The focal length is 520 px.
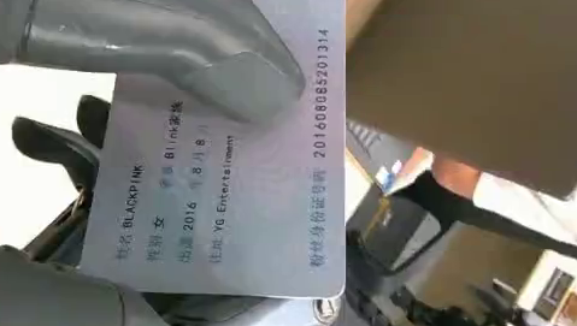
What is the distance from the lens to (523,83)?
0.349 metres

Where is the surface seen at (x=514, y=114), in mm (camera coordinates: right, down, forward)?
(147, -32, 341)

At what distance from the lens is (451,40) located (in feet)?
1.349

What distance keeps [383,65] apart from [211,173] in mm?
354

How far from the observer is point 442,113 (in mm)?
378

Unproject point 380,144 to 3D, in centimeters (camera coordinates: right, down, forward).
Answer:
(10.8, -2.2, 62.0)

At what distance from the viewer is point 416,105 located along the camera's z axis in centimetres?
39.8

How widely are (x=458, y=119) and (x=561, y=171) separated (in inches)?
3.25

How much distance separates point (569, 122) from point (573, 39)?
0.066 m

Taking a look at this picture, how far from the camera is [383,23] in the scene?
1.559 feet

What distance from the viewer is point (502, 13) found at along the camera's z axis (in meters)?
0.392

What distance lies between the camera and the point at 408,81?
41.7cm

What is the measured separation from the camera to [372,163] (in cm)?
62.4

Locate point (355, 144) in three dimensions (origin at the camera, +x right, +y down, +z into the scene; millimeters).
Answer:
(75, -21, 586)

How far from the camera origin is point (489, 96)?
0.361 m
